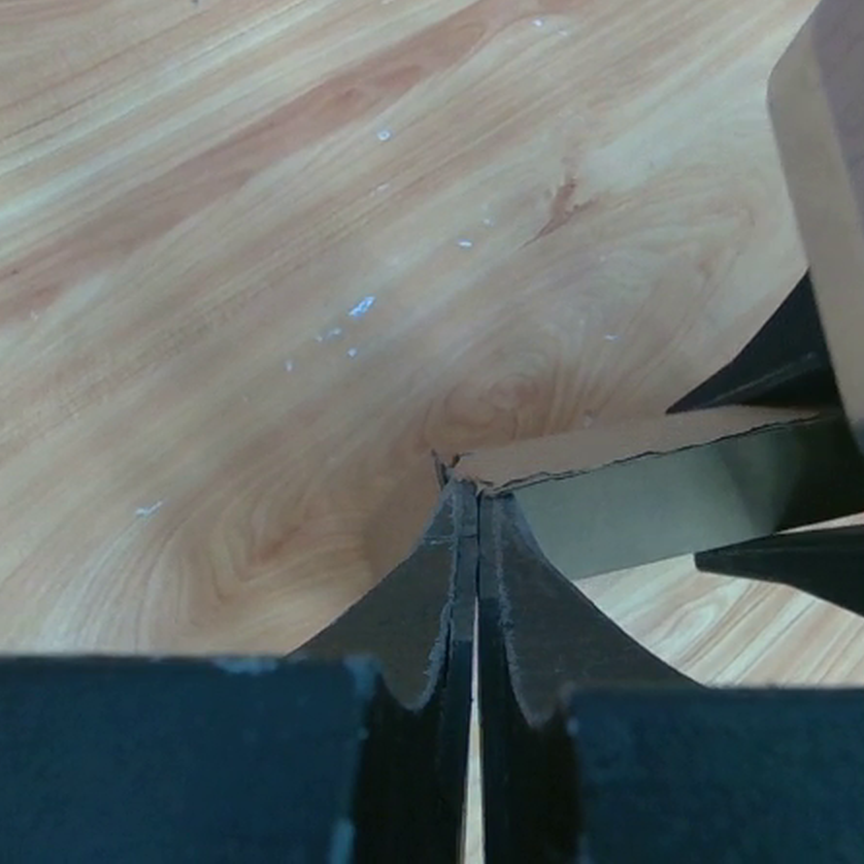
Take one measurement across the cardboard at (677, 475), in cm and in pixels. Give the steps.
Real span ≈ 2.7 cm
Endpoints: (665, 418), (693, 551)
Span in pixels = √((693 - 665)² + (551 - 418)²) = 136 px
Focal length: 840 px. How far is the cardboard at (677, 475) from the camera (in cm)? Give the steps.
Depth = focal length · real span / span in pixels = 840 · 2.7 / 136 = 16.7 cm
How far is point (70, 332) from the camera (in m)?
0.215
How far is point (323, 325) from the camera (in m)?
0.237
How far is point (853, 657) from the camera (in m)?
0.275
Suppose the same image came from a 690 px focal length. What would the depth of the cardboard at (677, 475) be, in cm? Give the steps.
Depth = focal length · real span / span in pixels = 690 · 2.7 / 136 = 13.7 cm
